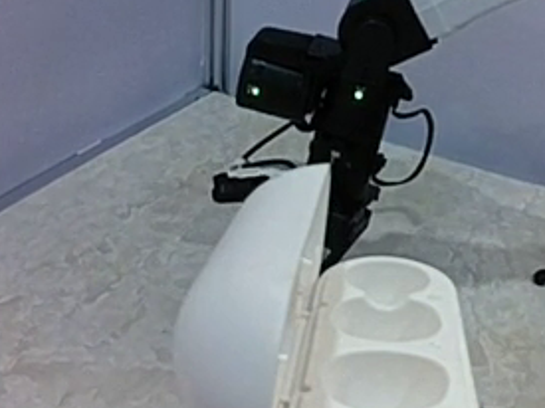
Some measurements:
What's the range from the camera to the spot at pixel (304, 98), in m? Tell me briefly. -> Around 0.540 m.
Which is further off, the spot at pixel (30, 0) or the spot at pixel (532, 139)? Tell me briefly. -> Probably the spot at pixel (532, 139).
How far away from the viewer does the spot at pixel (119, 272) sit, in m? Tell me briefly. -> Looks like 0.651 m.
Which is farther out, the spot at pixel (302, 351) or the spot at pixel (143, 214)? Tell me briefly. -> Farther: the spot at pixel (143, 214)
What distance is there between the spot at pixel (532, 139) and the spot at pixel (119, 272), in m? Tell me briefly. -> 0.549 m
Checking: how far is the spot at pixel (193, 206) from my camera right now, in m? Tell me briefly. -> It's roughly 0.752 m from the lens.
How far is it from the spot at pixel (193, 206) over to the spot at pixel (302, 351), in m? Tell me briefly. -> About 0.668 m, straight-line.
